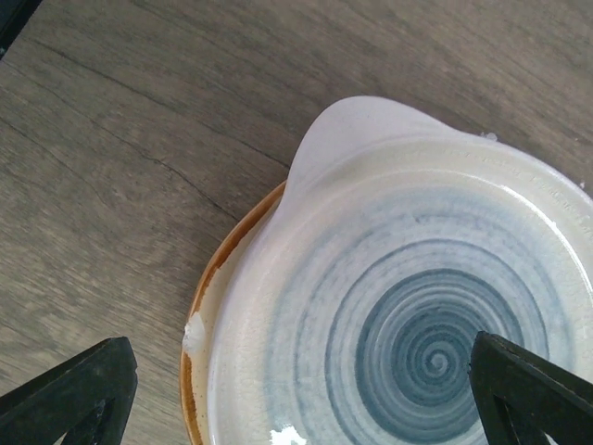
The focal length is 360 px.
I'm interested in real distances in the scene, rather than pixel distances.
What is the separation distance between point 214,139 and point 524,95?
16.9cm

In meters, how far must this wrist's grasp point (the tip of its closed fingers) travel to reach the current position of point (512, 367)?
0.05

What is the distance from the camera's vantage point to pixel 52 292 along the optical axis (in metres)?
0.15

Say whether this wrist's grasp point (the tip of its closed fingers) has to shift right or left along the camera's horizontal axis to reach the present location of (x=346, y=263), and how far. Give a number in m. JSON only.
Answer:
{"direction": "right", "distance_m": 0.018}

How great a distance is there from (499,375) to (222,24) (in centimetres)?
17.4

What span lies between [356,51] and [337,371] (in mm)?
150

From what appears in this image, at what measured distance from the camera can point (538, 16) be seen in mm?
202

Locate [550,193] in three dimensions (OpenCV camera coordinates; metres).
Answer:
(0.107, -0.014, 0.153)

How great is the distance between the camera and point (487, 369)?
86 mm

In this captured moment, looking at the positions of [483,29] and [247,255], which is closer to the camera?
[247,255]

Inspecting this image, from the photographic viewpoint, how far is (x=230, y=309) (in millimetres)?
130

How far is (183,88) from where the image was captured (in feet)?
0.53

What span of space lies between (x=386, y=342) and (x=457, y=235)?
0.06 m

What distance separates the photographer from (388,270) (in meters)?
0.15

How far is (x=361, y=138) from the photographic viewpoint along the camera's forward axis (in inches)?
5.25

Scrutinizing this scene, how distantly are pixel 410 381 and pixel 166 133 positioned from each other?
150mm

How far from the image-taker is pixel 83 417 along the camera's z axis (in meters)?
0.08

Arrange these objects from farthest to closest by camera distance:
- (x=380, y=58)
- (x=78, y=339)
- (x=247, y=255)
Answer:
(x=380, y=58) > (x=78, y=339) > (x=247, y=255)

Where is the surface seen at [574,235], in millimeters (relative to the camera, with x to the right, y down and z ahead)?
(120, 4, 157)

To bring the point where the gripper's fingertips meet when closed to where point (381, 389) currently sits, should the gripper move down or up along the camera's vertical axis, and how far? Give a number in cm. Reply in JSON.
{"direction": "down", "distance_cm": 3.3}

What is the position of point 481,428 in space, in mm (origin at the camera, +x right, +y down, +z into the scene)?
(78, 88, 155)

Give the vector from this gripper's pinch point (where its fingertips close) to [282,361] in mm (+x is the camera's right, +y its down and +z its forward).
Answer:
(-8, 18, 46)

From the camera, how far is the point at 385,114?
135 millimetres

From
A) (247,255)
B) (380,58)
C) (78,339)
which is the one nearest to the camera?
(247,255)

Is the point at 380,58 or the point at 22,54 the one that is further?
the point at 380,58

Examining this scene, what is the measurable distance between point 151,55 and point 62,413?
0.15 metres
